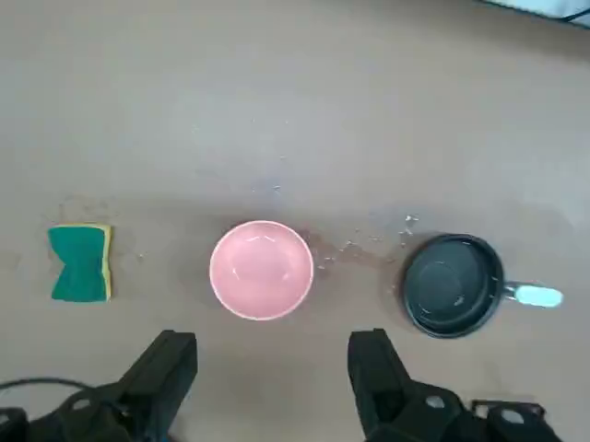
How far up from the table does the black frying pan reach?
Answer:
0.043 m
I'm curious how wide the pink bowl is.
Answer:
0.136 m
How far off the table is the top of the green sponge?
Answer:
0.020 m
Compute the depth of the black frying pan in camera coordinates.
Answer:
0.557 m
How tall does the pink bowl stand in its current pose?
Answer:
0.050 m
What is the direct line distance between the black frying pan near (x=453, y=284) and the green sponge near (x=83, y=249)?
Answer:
0.539 m
